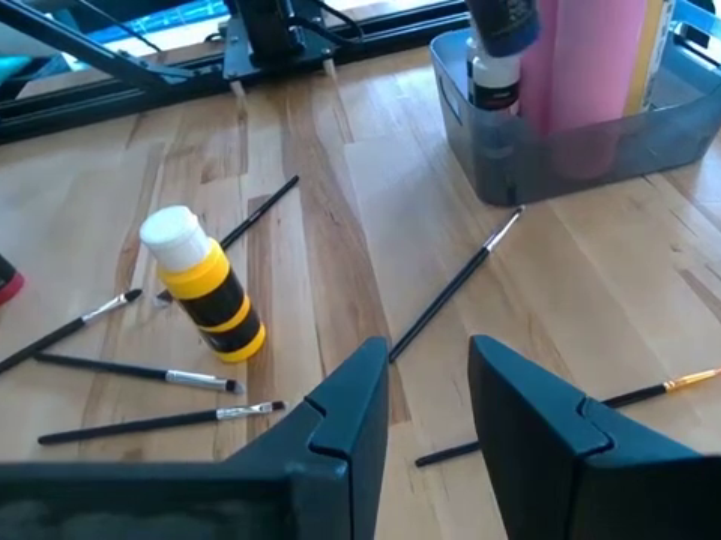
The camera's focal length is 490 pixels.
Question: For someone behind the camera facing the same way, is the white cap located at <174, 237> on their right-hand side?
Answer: no

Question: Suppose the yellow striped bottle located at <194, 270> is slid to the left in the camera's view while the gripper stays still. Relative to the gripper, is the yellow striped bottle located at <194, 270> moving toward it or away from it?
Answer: away from it

